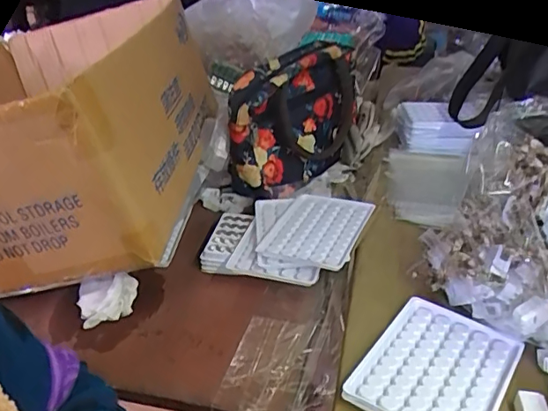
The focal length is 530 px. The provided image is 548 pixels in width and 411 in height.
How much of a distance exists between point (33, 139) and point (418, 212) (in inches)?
15.49

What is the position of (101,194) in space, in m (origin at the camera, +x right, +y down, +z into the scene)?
(-0.139, -0.009, 0.425)

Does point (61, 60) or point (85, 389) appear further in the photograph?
point (61, 60)

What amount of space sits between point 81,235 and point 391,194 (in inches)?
13.41

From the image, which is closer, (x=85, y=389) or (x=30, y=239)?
(x=85, y=389)

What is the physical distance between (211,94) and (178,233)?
0.819 ft

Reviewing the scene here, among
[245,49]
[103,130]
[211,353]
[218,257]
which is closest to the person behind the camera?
[103,130]

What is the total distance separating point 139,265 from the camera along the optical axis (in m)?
0.47

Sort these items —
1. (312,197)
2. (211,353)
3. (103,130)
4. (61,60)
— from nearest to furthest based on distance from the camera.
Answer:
1. (103,130)
2. (211,353)
3. (312,197)
4. (61,60)

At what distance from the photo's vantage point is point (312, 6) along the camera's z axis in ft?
3.50

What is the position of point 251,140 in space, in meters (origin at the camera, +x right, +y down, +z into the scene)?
(-0.027, -0.078, 0.630)

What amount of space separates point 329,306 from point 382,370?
131 millimetres

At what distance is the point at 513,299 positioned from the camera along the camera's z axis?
41.2cm

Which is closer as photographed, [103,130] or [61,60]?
[103,130]

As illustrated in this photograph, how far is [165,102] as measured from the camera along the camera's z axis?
21.43 inches

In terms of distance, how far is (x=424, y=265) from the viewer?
1.602 feet

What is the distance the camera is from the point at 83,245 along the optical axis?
454 mm

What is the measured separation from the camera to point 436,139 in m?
0.73

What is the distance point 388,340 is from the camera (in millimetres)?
413

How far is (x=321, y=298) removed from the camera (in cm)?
52.2

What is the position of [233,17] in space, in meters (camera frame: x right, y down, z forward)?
(-0.070, -0.329, 0.920)

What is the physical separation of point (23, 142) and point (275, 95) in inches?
12.28

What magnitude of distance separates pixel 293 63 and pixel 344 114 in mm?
126
